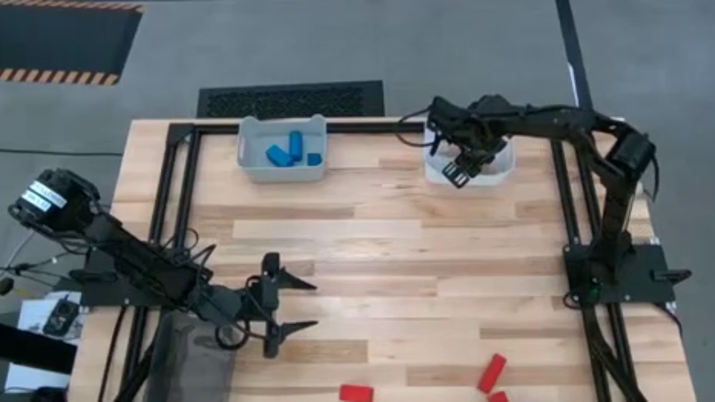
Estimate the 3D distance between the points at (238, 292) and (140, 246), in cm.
19.0
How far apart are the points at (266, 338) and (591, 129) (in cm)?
62.7
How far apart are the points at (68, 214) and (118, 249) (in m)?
0.086
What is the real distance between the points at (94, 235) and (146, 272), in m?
0.108
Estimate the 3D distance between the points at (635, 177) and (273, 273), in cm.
62.7
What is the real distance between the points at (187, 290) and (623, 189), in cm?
71.9
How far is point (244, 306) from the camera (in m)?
0.851
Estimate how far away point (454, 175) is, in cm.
103.8
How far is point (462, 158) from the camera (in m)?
1.070
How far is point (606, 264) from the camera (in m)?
0.908
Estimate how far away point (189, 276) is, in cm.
83.1
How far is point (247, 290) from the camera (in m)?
0.861
